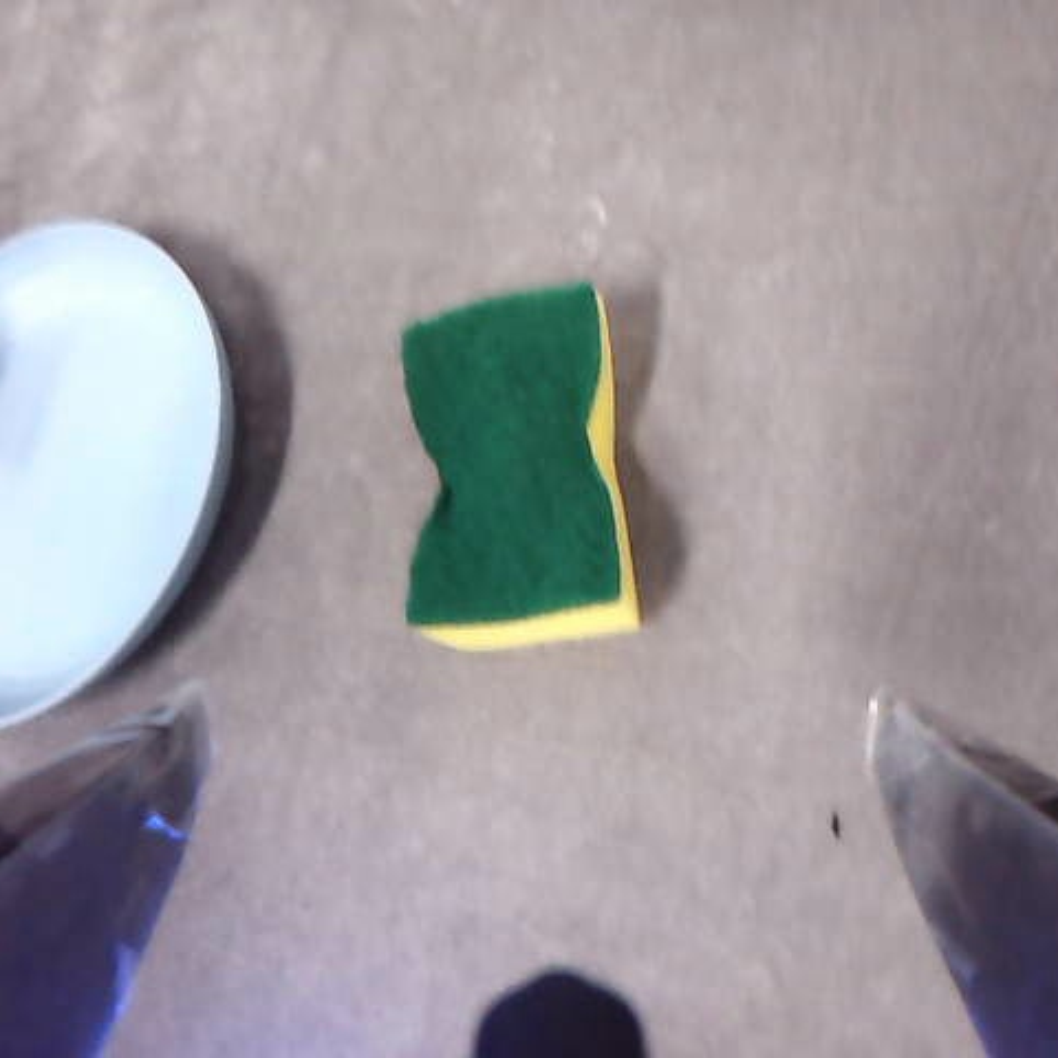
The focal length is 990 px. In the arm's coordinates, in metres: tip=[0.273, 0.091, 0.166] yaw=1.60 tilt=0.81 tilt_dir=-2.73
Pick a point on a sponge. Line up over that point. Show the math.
Sponge: pixel (523, 563)
Where the gripper would land: (745, 815)
Gap right in the image ~ -0.051 m
Gap up in the image ~ 0.066 m
Image right, in the arm's axes = (cos(yaw), sin(yaw)) = (cos(1.60), sin(1.60)) = (-0.029, 1.000)
Image up, in the arm's axes = (-sin(yaw), cos(yaw)) = (-1.000, -0.029)
Move = gap right * image right + gap up * image up = -0.051 * (-0.029, 1.000) + 0.066 * (-1.000, -0.029) = (-0.065, -0.053) m
Goal = tip + move = (0.273, 0.091) + (-0.065, -0.053) = (0.208, 0.038) m
Length of the move = sqrt((-0.065)**2 + (-0.053)**2) = 0.084 m
Lined up before the move (within 0.02 m)? 0.084 >= 0.02, so no
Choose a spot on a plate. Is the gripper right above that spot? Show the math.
Plate: pixel (5, 552)
Where the gripper would land: (745, 815)
Gap right in the image ~ -0.283 m
Gap up in the image ~ 0.104 m
Image right, in the arm's axes = (cos(yaw), sin(yaw)) = (cos(1.60), sin(1.60)) = (-0.029, 1.000)
Image up, in the arm's axes = (-sin(yaw), cos(yaw)) = (-1.000, -0.029)
Move = gap right * image right + gap up * image up = -0.283 * (-0.029, 1.000) + 0.104 * (-1.000, -0.029) = (-0.096, -0.286) m
Goal = tip + move = (0.273, 0.091) + (-0.096, -0.286) = (0.177, -0.195) m
Length of the move = sqrt((-0.096)**2 + (-0.286)**2) = 0.302 m
Lined up (within 0.02 m)? 0.302 >= 0.02, so no
